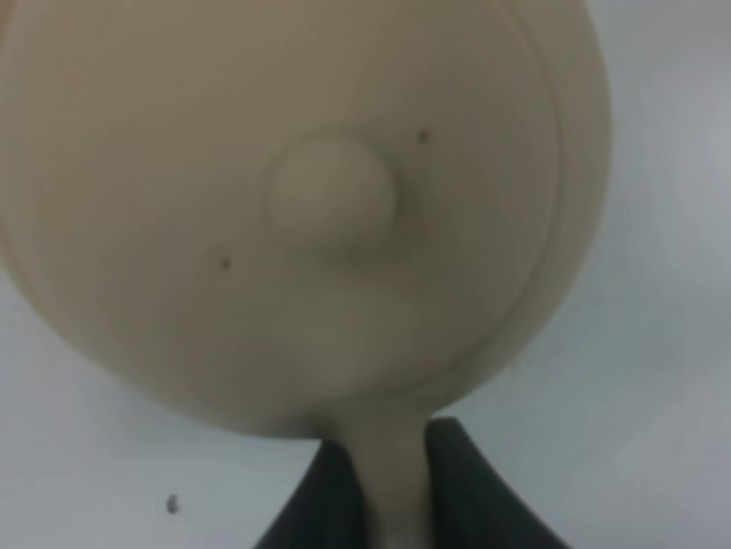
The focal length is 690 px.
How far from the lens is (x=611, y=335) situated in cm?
17.5

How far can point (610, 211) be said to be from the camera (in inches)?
6.46

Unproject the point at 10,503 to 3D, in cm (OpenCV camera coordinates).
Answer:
(-7.9, 5.0, 15.5)

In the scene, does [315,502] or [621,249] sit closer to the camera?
[315,502]

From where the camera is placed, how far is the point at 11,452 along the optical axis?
5.98 inches

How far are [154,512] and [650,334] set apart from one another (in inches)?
5.04

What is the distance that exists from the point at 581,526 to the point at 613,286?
0.067 metres

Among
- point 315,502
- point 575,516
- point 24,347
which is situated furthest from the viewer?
point 575,516

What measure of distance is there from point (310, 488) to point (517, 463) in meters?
0.099

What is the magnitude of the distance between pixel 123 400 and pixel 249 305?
47 millimetres

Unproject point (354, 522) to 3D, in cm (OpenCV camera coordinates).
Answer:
(-0.2, 3.2, 9.1)

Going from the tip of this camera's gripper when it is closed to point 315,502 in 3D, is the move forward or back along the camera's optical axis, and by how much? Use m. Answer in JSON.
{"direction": "back", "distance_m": 0.030}

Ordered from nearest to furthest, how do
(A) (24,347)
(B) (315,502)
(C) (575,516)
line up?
(B) (315,502) → (A) (24,347) → (C) (575,516)

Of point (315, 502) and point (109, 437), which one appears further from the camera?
point (109, 437)

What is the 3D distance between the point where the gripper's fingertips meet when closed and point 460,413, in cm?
5.6

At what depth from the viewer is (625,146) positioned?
16.1cm

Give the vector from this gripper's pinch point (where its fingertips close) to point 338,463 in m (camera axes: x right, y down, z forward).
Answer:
(-0.007, -0.003, -0.021)

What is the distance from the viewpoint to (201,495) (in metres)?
0.163

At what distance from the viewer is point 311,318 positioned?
122mm

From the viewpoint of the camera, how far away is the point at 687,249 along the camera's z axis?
172 mm

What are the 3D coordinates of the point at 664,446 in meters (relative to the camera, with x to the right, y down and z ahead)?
(0.079, 0.046, 0.188)

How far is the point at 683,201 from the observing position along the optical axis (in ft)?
0.551

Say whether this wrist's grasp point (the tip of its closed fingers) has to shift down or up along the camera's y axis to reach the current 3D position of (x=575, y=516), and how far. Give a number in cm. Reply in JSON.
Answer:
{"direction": "down", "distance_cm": 3.4}

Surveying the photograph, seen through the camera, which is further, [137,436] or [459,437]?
[137,436]

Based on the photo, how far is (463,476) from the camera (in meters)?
0.095

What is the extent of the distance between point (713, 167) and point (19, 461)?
0.171m
